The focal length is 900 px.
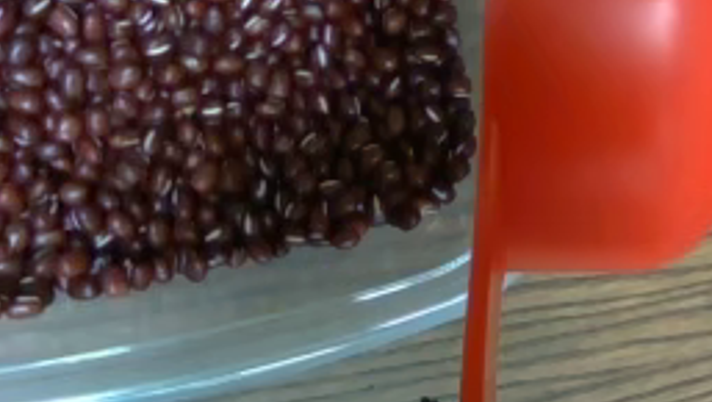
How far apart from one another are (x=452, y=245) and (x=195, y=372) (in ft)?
0.333

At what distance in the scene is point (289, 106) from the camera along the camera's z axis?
8.85 inches

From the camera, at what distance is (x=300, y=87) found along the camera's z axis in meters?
0.224

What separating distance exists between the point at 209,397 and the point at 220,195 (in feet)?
0.230

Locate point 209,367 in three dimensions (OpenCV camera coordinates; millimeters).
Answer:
(-28, 33, 191)

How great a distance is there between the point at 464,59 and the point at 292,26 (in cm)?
4.3

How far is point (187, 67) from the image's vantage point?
0.726 feet

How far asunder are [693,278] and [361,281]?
0.108m

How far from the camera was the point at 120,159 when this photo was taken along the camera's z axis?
0.723 ft

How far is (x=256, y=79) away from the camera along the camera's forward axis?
224 millimetres

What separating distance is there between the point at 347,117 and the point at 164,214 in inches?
1.93

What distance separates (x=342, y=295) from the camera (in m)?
0.265

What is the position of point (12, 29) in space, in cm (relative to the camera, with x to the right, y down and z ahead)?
(-7.5, -3.9, 21.2)

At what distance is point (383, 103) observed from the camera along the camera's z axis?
224 millimetres

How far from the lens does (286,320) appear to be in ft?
0.864

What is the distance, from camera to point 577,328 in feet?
0.914

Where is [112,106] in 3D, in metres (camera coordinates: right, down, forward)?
(-0.055, -0.022, 0.219)
